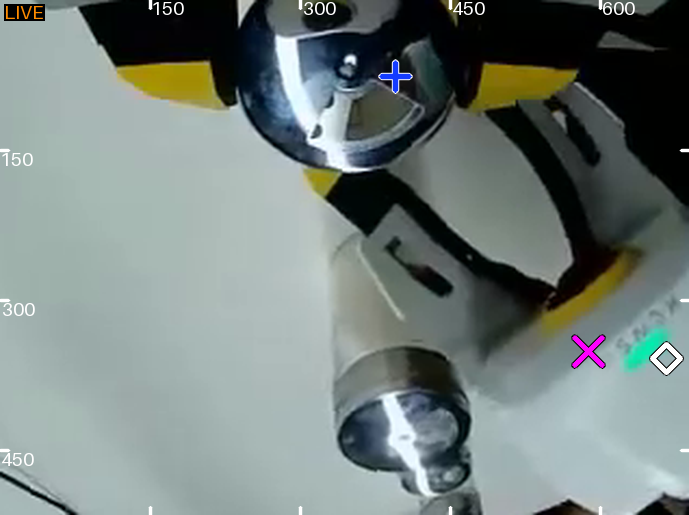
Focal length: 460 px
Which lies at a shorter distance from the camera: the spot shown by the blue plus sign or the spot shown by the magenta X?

spot shown by the magenta X

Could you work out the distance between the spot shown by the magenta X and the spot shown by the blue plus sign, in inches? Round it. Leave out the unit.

3

